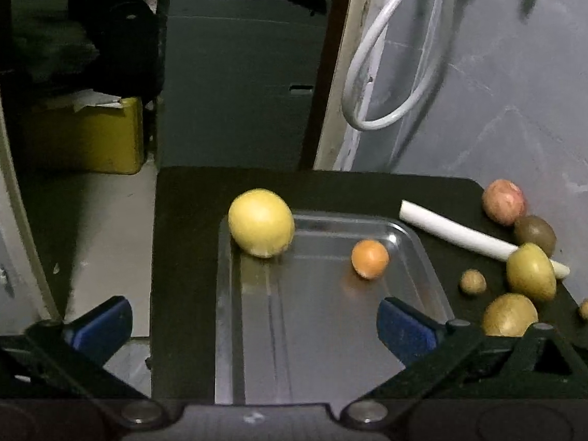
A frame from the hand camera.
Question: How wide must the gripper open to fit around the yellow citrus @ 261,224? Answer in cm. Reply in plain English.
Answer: The physical width of the yellow citrus @ 261,224 comes out to 5.6 centimeters.

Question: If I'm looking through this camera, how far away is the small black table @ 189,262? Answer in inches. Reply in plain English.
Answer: The z-distance from the camera to the small black table @ 189,262 is 13.2 inches.

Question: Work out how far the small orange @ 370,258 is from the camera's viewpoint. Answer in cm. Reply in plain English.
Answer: The distance from the camera to the small orange @ 370,258 is 32.9 centimeters.

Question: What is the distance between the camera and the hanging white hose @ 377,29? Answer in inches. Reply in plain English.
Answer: The hanging white hose @ 377,29 has a depth from the camera of 19.8 inches.

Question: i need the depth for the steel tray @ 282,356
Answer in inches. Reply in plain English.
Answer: The steel tray @ 282,356 lies at roughly 10.7 inches from the camera.

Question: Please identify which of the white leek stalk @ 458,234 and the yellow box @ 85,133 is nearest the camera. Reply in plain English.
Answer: Comparing the white leek stalk @ 458,234 with the yellow box @ 85,133, the nearer to the camera is the white leek stalk.

